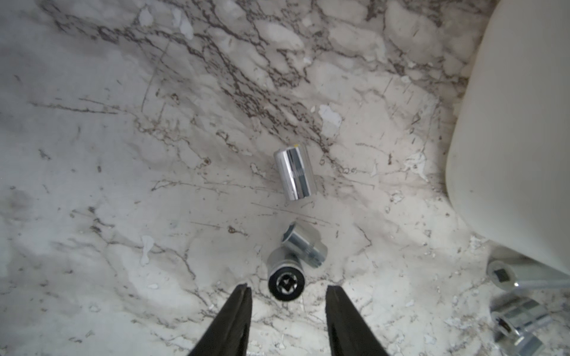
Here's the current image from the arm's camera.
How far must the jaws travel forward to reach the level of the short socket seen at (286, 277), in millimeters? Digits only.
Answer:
8
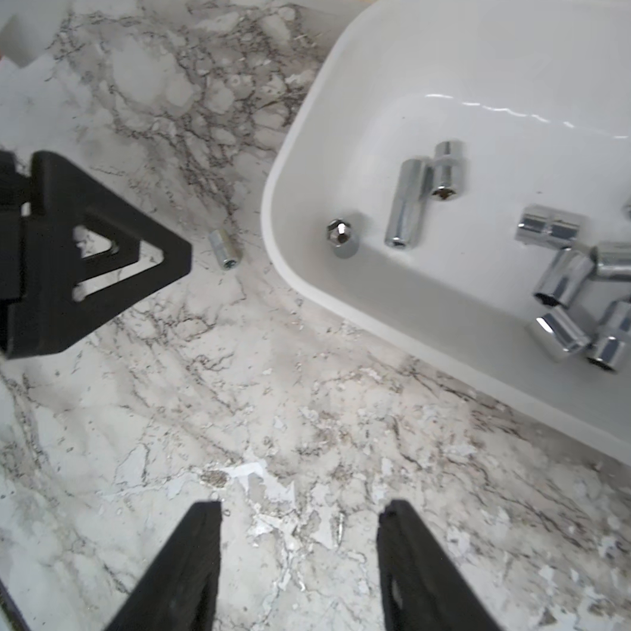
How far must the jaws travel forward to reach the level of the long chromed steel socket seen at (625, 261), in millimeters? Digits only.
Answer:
116
